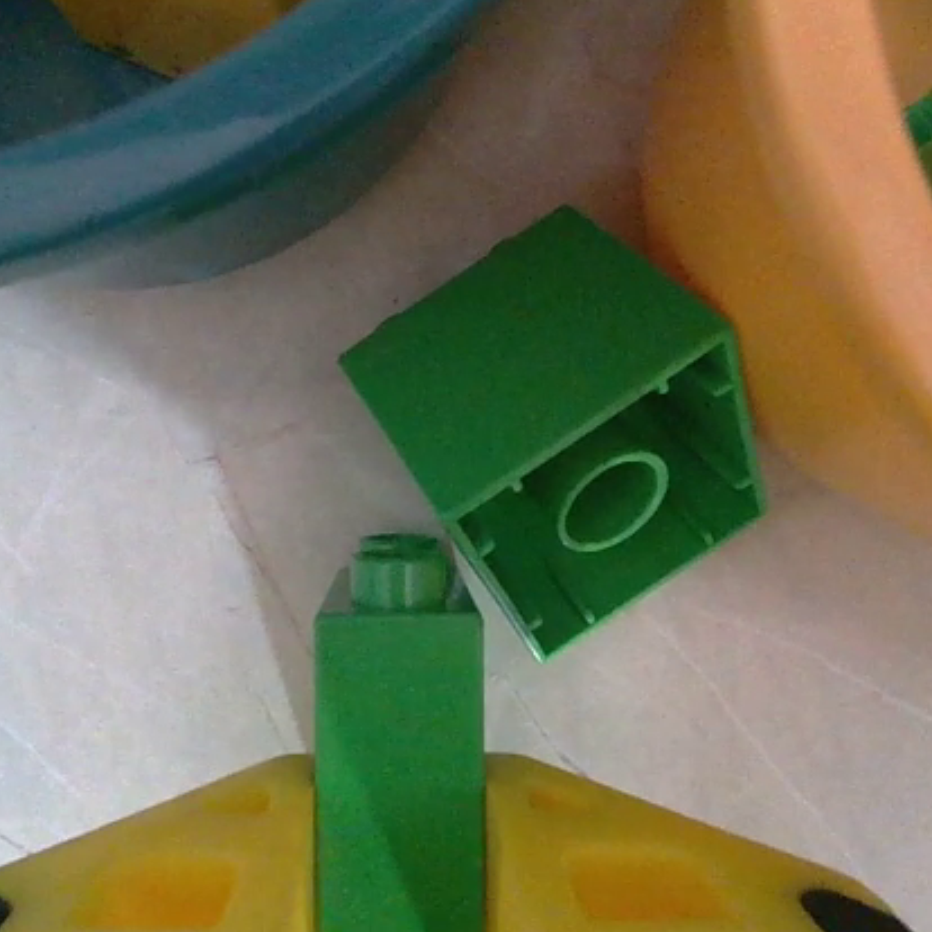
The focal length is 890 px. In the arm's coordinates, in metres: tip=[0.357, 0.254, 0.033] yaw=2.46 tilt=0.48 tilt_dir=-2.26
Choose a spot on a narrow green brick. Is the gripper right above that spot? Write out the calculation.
Narrow green brick: pixel (397, 694)
Spot straight below the gripper: (399, 802)
Error right in the image ~ -0.001 m
Error up in the image ~ 0.015 m
Image right, in the arm's axes = (cos(yaw), sin(yaw)) = (cos(2.46), sin(2.46)) = (-0.777, 0.630)
Image up, in the arm's axes = (-sin(yaw), cos(yaw)) = (-0.630, -0.777)
Move = error right * image right + error up * image up = -0.001 * (-0.777, 0.630) + 0.015 * (-0.630, -0.777) = (-0.009, -0.012) m
New position = tip + move = (0.357, 0.254) + (-0.009, -0.012) = (0.348, 0.242) m
Length of the move = sqrt((-0.009)**2 + (-0.012)**2) = 0.015 m
Lined up (within 0.02 m)? 0.015 < 0.02, so yes
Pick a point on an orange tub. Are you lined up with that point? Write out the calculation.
Orange tub: pixel (802, 356)
Spot straight below the gripper: (399, 802)
Error right in the image ~ 0.031 m
Error up in the image ~ 0.043 m
Image right, in the arm's axes = (cos(yaw), sin(yaw)) = (cos(2.46), sin(2.46)) = (-0.777, 0.630)
Image up, in the arm's axes = (-sin(yaw), cos(yaw)) = (-0.630, -0.777)
Move = error right * image right + error up * image up = 0.031 * (-0.777, 0.630) + 0.043 * (-0.630, -0.777) = (-0.051, -0.014) m
New position = tip + move = (0.357, 0.254) + (-0.051, -0.014) = (0.306, 0.240) m
Length of the move = sqrt((-0.051)**2 + (-0.014)**2) = 0.053 m
Lined up (within 0.02 m)? 0.053 >= 0.02, so no
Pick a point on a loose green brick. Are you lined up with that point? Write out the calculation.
Loose green brick: pixel (543, 408)
Spot straight below the gripper: (399, 802)
Error right in the image ~ 0.013 m
Error up in the image ~ 0.041 m
Image right, in the arm's axes = (cos(yaw), sin(yaw)) = (cos(2.46), sin(2.46)) = (-0.777, 0.630)
Image up, in the arm's axes = (-sin(yaw), cos(yaw)) = (-0.630, -0.777)
Move = error right * image right + error up * image up = 0.013 * (-0.777, 0.630) + 0.041 * (-0.630, -0.777) = (-0.036, -0.024) m
New position = tip + move = (0.357, 0.254) + (-0.036, -0.024) = (0.321, 0.230) m
Length of the move = sqrt((-0.036)**2 + (-0.024)**2) = 0.043 m
Lined up (within 0.02 m)? 0.043 >= 0.02, so no
